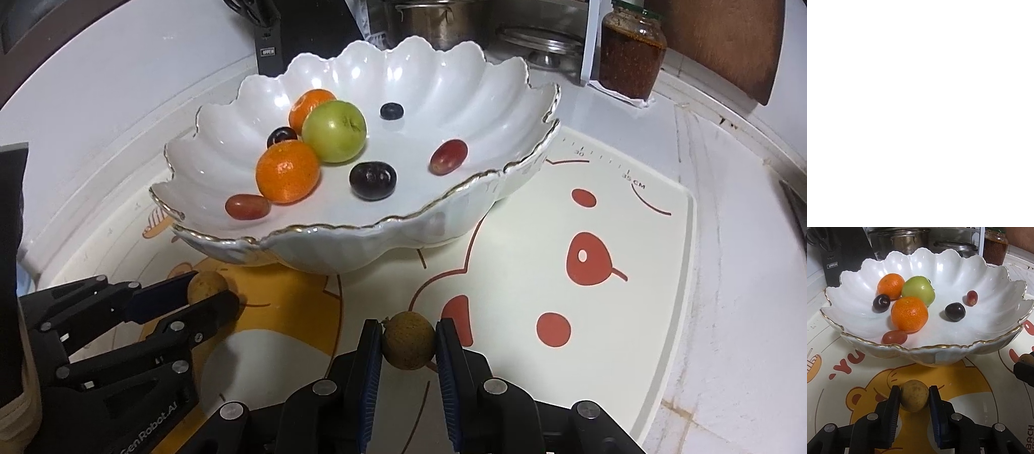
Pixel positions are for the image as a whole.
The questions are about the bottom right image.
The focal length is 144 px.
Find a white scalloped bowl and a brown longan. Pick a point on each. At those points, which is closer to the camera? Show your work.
White scalloped bowl: pixel (998, 276), depth ~ 19.4 cm
Brown longan: pixel (914, 396), depth ~ 10.5 cm
Depths: 10.5 < 19.4
Closer: brown longan
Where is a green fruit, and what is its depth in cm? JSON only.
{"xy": [918, 290], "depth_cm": 17.9}
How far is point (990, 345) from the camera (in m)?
0.094
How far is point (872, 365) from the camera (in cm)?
16.4
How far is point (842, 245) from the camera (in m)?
0.242
